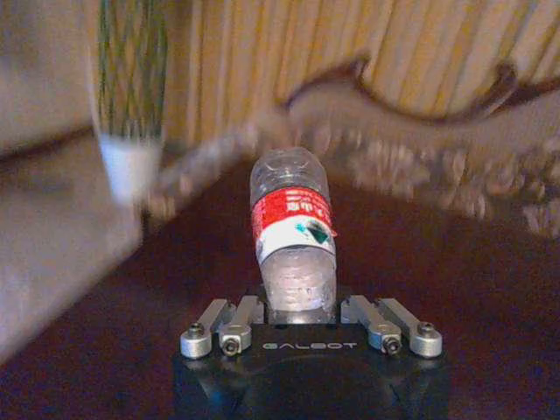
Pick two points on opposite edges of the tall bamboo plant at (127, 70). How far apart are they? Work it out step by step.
Physical size ≈ 29.1 cm
Opposite edges: (99, 70), (165, 70)
Apparent size = 165 - 99 = 66 px
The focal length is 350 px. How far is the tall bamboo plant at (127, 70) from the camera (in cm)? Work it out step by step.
Distance = focal length × physical size / apparent size = 350 × 29.1 / 66 = 154.3 cm
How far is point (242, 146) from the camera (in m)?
1.130
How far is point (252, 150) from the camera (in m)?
1.128
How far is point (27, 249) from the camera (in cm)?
141.4
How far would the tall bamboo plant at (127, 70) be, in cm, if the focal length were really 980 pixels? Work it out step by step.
Distance = focal length × physical size / apparent size = 980 × 29.1 / 66 = 432.1 cm
